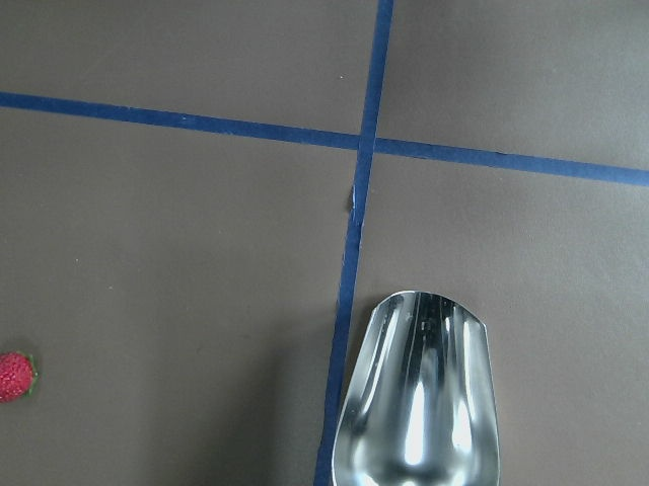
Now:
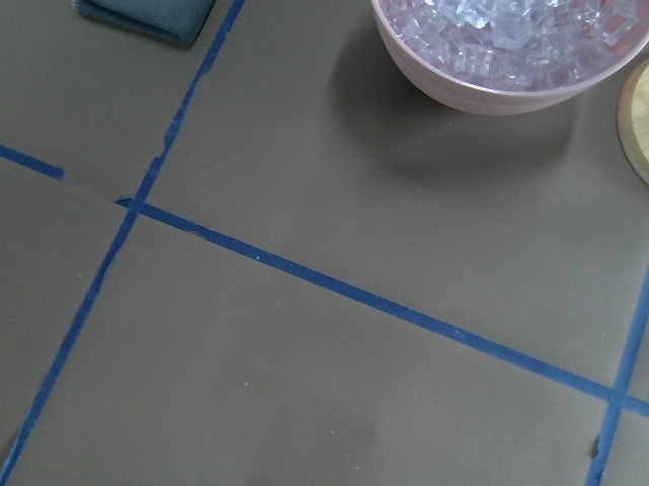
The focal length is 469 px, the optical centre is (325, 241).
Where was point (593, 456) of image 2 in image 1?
[350, 209]
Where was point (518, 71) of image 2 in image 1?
out of view
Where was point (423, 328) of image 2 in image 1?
[148, 124]
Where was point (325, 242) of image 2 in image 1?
[18, 57]
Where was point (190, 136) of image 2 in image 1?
out of view
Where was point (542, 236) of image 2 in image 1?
out of view
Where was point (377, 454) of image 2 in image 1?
[129, 267]
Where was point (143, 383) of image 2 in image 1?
out of view
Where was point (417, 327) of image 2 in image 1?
[141, 124]
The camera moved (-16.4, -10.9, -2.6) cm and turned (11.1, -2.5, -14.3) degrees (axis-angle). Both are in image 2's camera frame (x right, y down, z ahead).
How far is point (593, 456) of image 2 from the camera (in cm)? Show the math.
Match in image 1: (350, 209)
Lens distortion: small
With the camera's turn undone = (350, 209) rotated by (-11.1, 2.5, 14.3) degrees = (367, 309)
Parallax in x = 367 - 593 = -226 px
Pixels from centre = 367 - 325 = 42 px
Depth = (focal length × move right - pixels from centre × move ahead) / parallax = (469 × (-16.4) - 42 × (-2.6)) / (-226) = (-7691.6 - (-109.2)) / (-226) = -7582.4 / (-226) = 33.6 cm
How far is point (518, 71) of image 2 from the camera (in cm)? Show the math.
Match in image 1: out of view, so can't triangulate
Depth ≈ 33.3 cm
